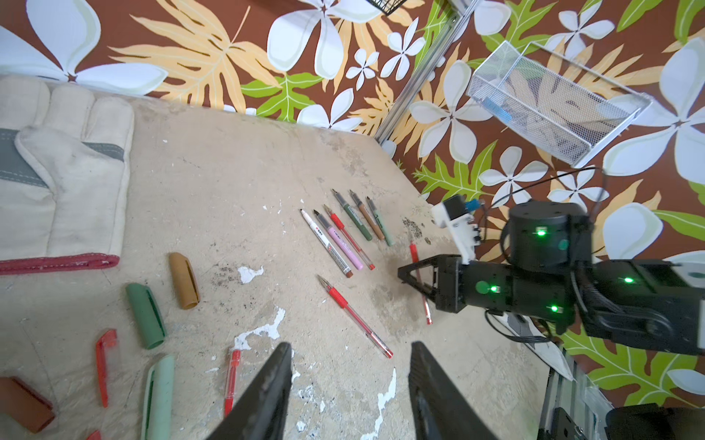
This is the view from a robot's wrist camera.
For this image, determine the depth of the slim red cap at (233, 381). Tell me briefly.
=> Somewhere near 8.7 inches.
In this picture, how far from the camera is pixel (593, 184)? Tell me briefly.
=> Around 20.4 inches.
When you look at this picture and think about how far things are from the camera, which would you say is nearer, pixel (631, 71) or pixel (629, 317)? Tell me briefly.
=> The closer one is pixel (629, 317).
